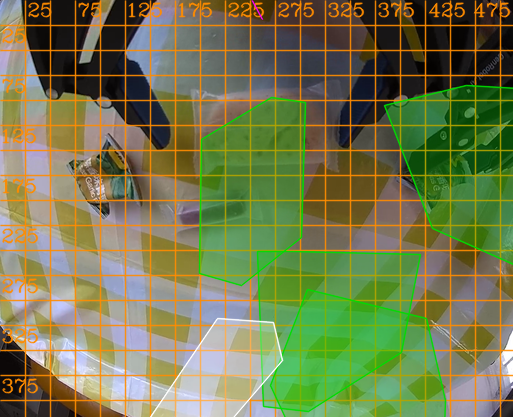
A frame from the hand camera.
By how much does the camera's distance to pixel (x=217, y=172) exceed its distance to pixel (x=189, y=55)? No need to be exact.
approx. 4 cm

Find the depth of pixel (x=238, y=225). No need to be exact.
approx. 15 cm

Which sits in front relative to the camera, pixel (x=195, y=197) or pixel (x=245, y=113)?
pixel (x=245, y=113)

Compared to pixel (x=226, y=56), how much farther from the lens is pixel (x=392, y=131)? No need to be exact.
approx. 2 cm

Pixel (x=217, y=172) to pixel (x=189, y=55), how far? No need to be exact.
approx. 8 cm

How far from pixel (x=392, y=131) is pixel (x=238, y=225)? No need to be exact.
approx. 13 cm

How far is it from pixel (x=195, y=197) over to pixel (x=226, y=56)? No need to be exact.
approx. 9 cm

